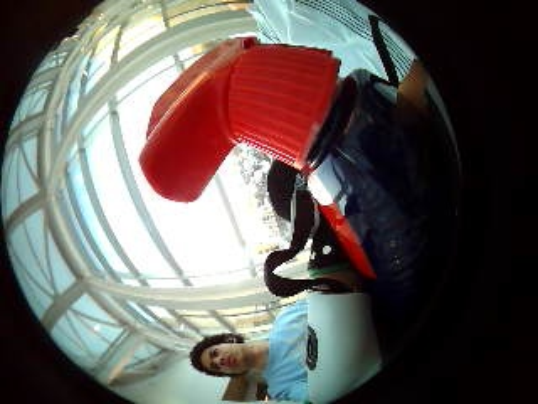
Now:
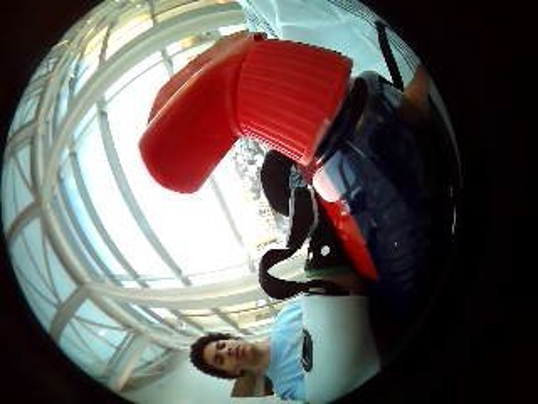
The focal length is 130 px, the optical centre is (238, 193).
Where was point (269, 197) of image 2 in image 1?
[275, 202]
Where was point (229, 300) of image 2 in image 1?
[228, 303]
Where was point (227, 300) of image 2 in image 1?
[227, 303]
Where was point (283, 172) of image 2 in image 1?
[288, 180]
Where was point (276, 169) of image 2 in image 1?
[282, 176]
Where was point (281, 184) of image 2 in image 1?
[286, 191]
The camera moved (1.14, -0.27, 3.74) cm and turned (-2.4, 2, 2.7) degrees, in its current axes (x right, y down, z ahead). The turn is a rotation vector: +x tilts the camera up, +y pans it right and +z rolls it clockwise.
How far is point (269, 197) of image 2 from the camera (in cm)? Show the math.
In image 1: (275, 202)
Lens distortion: small
Without the rotation = (275, 202) rotated by (2.4, -2, -2.7) degrees = (270, 195)
Disparity in y = 195 − 197 = -2 px, too small to triangulate
Estimated depth ≈ 80.6 cm
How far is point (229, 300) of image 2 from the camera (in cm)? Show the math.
In image 1: (228, 303)
Lens distortion: too large to triangulate
Estimated depth ≈ 123.2 cm
